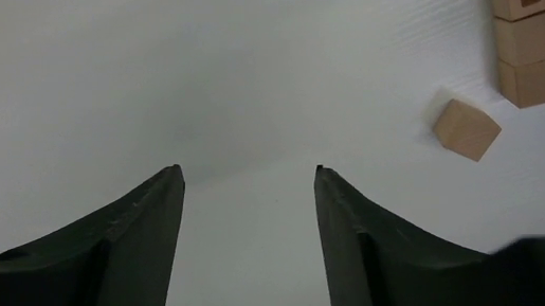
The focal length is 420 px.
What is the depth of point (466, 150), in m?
0.30
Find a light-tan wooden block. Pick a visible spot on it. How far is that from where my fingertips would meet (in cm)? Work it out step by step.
Where the fingertips would meet: pixel (246, 176), depth: about 14.9 cm
Light-tan wooden block: pixel (465, 129), depth: about 29.1 cm
Ahead = object depth - fingertip depth = 29.1 - 14.9 = 14.2 cm
Right of the fingertips: about 14.7 cm
Down from the fingertips: about -1.5 cm
Distance = sqrt(ahead^2 + right^2 + down^2) = sqrt(14.2^2 + 14.7^2 + (-1.5)^2) = 20.5 cm
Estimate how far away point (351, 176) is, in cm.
34.6
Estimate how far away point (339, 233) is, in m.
0.11
